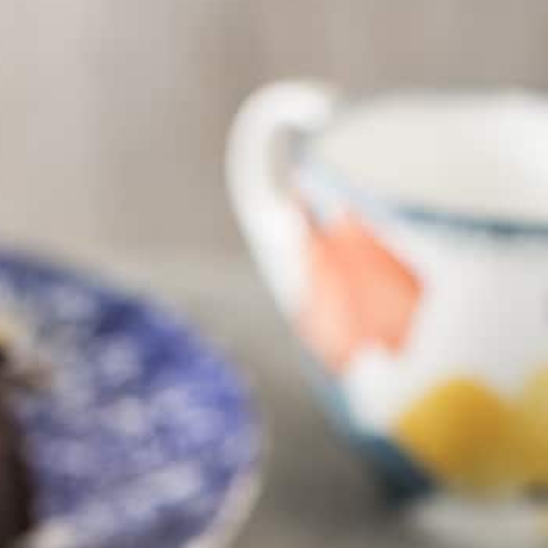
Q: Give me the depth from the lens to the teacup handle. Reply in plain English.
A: Close to 25.8 inches.
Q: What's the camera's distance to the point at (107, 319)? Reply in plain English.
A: The camera is 28.1 inches from the point at (107, 319).
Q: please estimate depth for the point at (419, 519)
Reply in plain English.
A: That's 25.8 inches.
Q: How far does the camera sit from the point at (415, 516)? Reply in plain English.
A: Its depth is about 25.8 inches.
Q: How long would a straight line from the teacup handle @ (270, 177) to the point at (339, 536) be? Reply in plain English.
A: approx 3.1 inches
